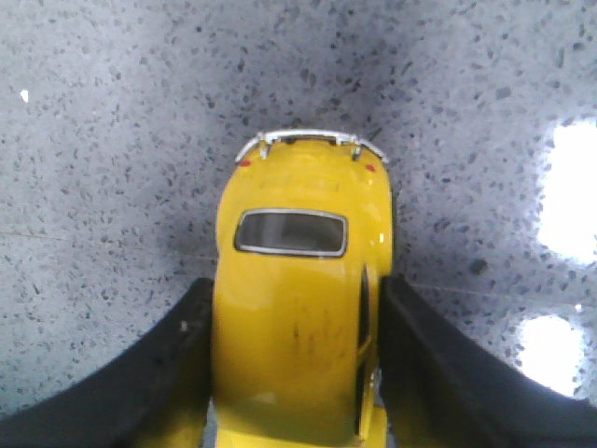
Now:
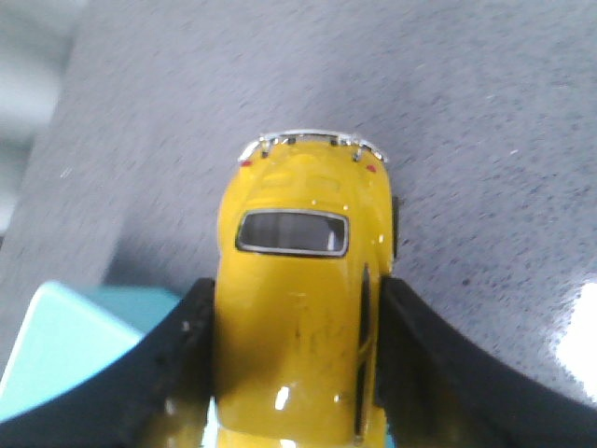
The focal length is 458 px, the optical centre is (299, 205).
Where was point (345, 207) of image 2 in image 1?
moved
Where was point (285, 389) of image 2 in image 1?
moved
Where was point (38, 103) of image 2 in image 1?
out of view
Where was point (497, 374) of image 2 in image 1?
on the gripper
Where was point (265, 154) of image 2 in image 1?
moved
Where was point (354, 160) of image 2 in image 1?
moved
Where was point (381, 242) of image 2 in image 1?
moved
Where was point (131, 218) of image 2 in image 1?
out of view
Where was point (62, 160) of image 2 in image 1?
out of view
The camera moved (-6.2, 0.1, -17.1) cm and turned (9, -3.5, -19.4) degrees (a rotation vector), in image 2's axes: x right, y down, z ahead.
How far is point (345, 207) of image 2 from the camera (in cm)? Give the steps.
In image 1: it moved, so can't triangulate
Estimated depth ≈ 10.0 cm
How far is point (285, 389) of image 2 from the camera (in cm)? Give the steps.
In image 1: it moved, so can't triangulate
Estimated depth ≈ 9.2 cm
